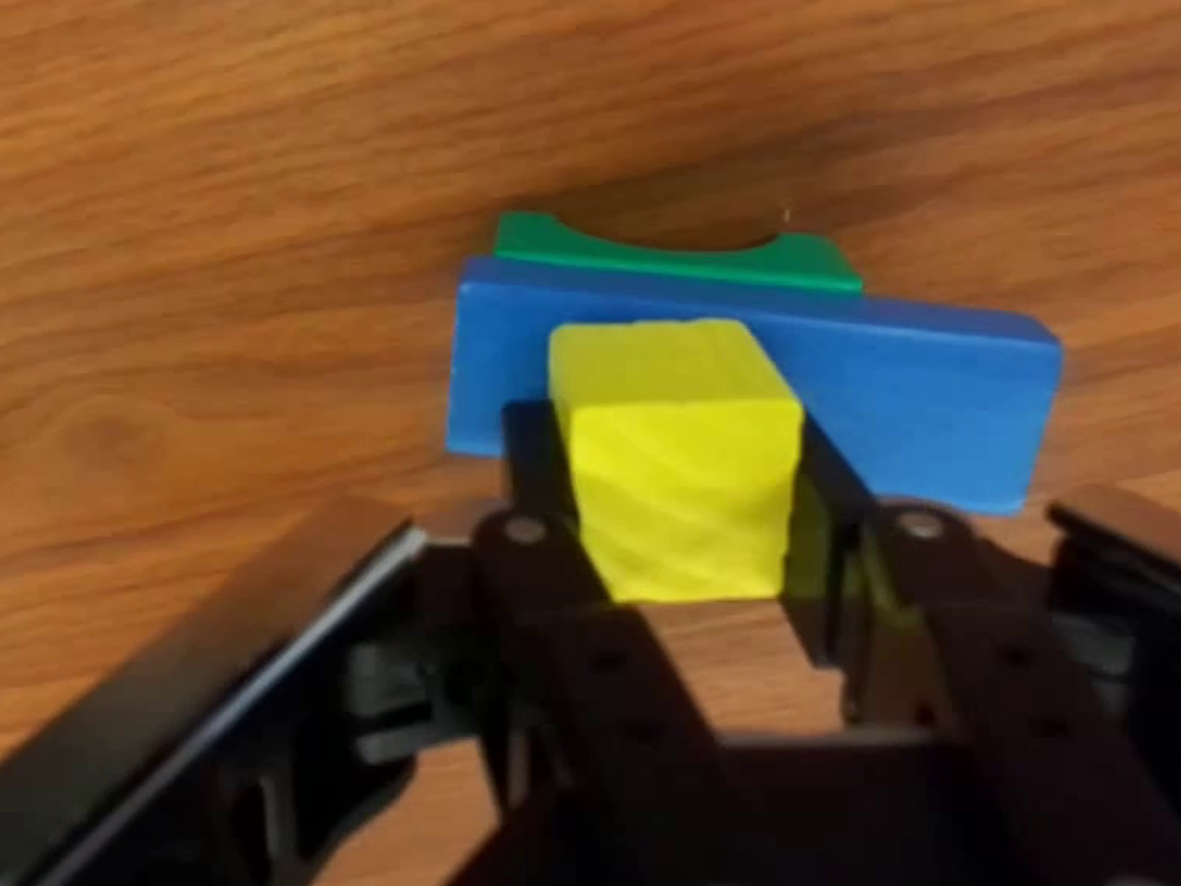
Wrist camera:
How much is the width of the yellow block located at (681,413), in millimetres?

approximately 29 mm

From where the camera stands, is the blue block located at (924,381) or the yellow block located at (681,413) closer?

the yellow block

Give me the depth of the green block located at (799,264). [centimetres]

approximately 18.7 cm

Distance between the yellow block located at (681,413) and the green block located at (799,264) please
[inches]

approximately 2.2 in

